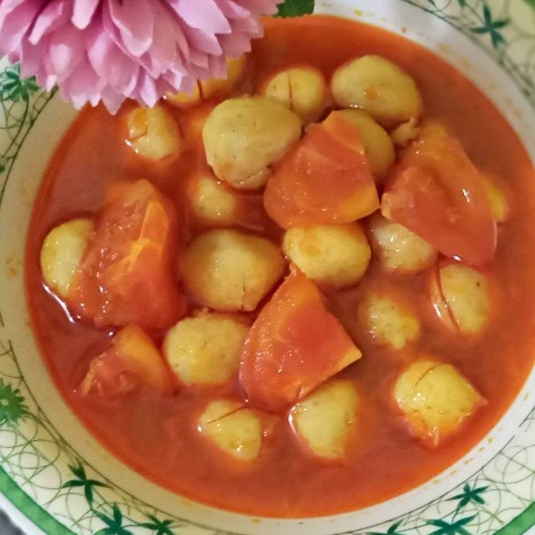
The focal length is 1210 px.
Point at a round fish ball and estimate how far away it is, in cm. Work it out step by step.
Position in the image: (231, 269)
Edges: (181, 271), (284, 267)
Span in pixels = √((284 − 181)² + (271 − 267)²) = 103 px
Physical span ≈ 3.0 cm
Distance = focal length × physical span / span in pixels = 1210 × 3.0 / 103 = 35.2 cm
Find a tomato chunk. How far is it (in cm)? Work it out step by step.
Position in the image: (131, 262)
Edges: (119, 324), (147, 182)
Span in pixels = √((147 − 119)² + (324 − 182)²) = 145 px
Physical span ≈ 4.2 cm
Distance = focal length × physical span / span in pixels = 1210 × 4.2 / 145 = 35.0 cm
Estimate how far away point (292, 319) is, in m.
0.344
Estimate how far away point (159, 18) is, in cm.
28.5
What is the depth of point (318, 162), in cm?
34.5
